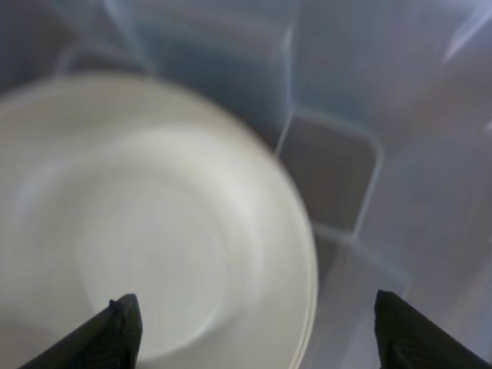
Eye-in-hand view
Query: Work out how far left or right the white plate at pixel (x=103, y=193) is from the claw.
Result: Approximately 0.093 m left.
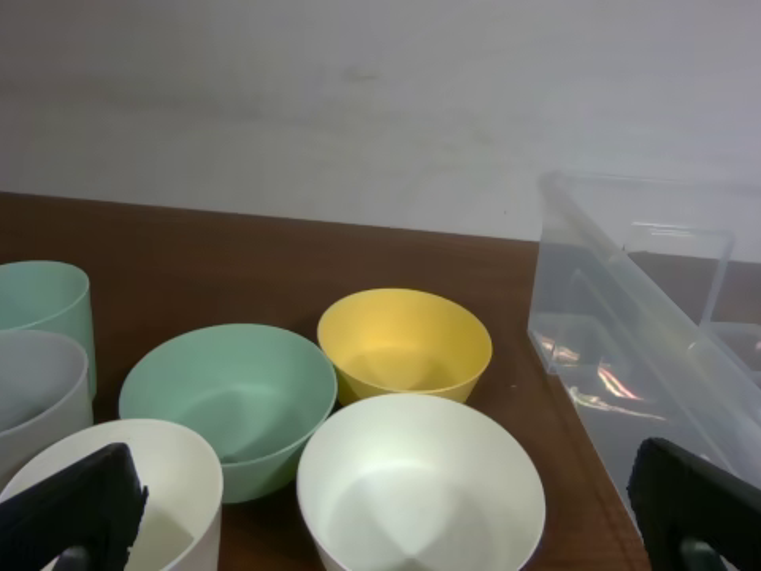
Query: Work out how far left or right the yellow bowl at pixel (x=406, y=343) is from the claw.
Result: Approximately 0.012 m right.
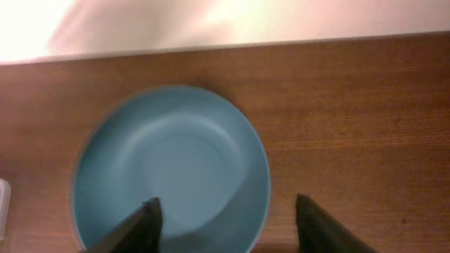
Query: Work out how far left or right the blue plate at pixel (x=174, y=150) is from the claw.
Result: Approximately 0.062 m left.
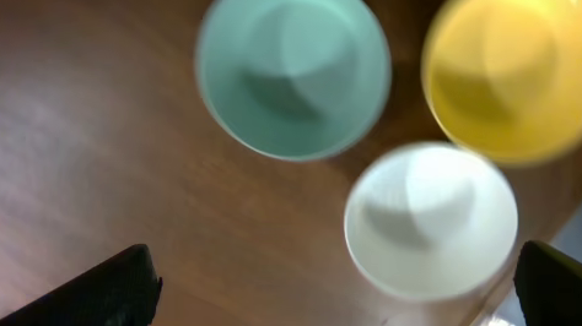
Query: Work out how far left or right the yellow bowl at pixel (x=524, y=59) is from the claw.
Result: Approximately 0.133 m right.
